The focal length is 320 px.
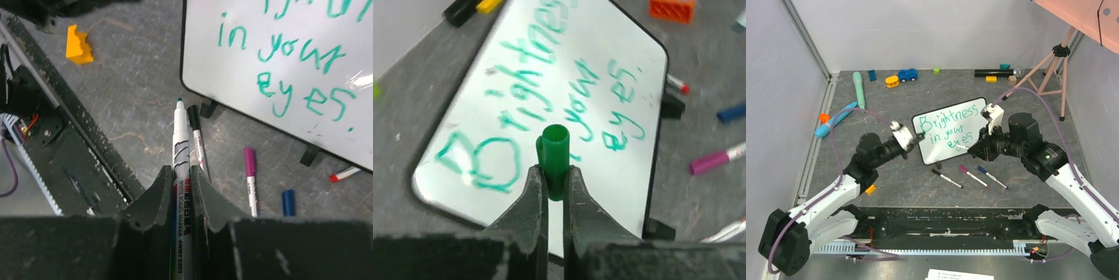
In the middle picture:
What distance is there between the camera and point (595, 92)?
31.6cm

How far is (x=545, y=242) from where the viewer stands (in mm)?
70

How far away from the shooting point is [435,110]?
496 mm

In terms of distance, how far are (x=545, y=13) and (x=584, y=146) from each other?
0.135 meters

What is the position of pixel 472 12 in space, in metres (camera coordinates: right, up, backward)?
(-0.168, 0.246, -0.614)

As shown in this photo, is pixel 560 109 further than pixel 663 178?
No

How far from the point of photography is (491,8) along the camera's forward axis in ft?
2.006

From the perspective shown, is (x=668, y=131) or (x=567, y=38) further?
(x=668, y=131)

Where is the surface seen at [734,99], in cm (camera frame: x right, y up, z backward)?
(20.9, 4.8, -37.8)

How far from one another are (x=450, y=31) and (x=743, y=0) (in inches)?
19.88

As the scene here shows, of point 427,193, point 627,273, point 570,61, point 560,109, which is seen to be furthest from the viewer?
point 570,61

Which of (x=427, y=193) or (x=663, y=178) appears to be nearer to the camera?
(x=427, y=193)

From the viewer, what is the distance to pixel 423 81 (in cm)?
54.5

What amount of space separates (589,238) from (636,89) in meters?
0.300

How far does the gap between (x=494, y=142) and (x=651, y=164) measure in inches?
6.81

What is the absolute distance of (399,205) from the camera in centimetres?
41.3

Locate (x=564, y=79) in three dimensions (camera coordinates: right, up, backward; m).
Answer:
(0.005, 0.056, -0.299)

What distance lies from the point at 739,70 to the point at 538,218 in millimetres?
403

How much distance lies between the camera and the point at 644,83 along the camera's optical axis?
365mm

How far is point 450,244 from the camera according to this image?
33 millimetres

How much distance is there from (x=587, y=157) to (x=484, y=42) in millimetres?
131

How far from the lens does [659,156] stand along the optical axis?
36.1 centimetres

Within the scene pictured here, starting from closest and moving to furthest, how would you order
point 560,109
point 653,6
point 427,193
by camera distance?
point 427,193 → point 560,109 → point 653,6
